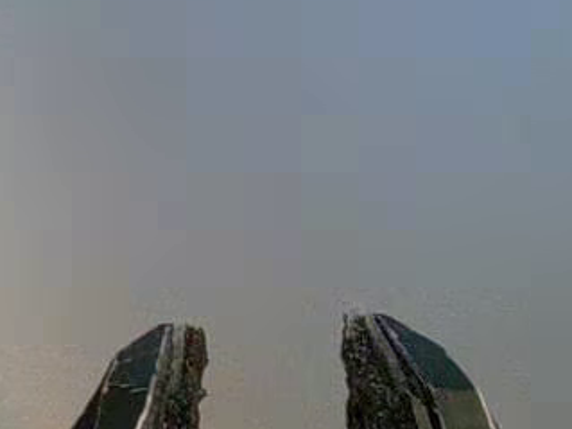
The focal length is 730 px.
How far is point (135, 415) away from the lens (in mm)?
80

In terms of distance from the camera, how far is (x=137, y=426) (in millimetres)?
78

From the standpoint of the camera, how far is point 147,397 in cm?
8.3

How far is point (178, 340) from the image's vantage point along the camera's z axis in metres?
0.099

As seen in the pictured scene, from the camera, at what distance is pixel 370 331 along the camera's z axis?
0.105 meters
